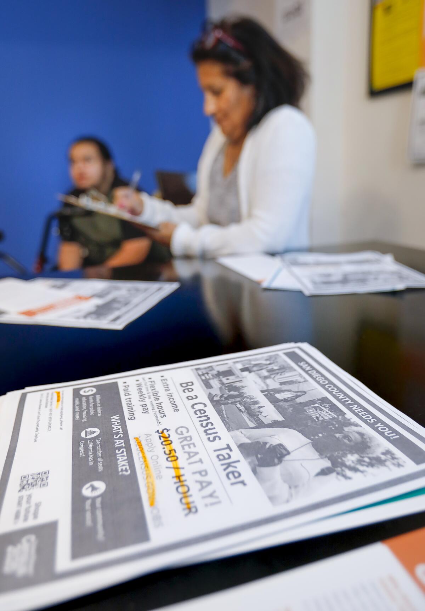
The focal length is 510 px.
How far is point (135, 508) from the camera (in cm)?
40.7
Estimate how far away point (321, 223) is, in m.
1.508
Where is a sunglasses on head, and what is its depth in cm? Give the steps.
Location: (221, 38)
Opposite edges: (203, 35), (244, 47)
Span in the image = sqrt((244 - 203)^2 + (47 - 35)^2) = 43 px
True span ≈ 9.8 cm
Depth = focal length * true span / span in the image = 510 * 9.8 / 43 = 116.2 cm
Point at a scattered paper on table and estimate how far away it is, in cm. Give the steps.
Location: (251, 265)
Opposite edges: (217, 261), (279, 267)
Span in the image = sqrt((279 - 217)^2 + (267 - 261)^2) = 62 px
True span ≈ 10.1 cm
Depth = focal length * true span / span in the image = 510 * 10.1 / 62 = 83.1 cm
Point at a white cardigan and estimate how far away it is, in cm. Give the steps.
Location: (257, 192)
Opposite edges: (174, 254), (314, 140)
Span in the image = sqrt((314 - 174)^2 + (254 - 140)^2) = 181 px
True span ≈ 38.6 cm
Depth = focal length * true span / span in the image = 510 * 38.6 / 181 = 108.8 cm
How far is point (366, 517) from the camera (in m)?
0.400
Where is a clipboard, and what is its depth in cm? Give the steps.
Location: (102, 209)
Opposite edges: (57, 194), (156, 226)
Span in the image = sqrt((156 - 57)^2 + (226 - 194)^2) = 104 px
True span ≈ 21.1 cm
Depth = focal length * true span / span in the image = 510 * 21.1 / 104 = 103.5 cm
